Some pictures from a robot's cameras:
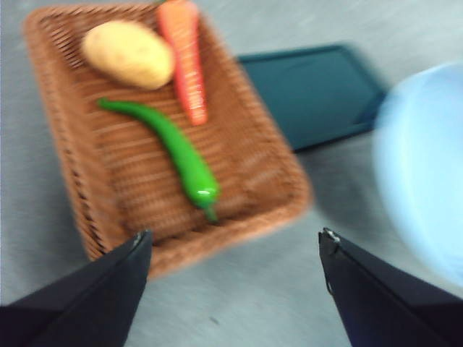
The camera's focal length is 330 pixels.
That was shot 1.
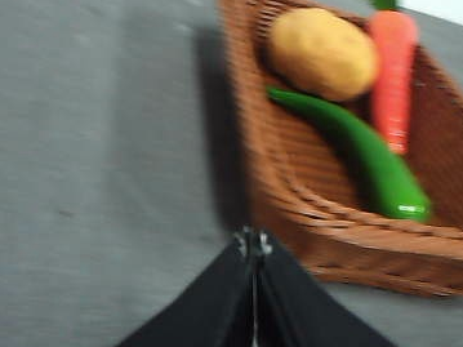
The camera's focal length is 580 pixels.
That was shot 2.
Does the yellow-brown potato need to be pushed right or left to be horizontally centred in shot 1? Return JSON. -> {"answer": "right"}
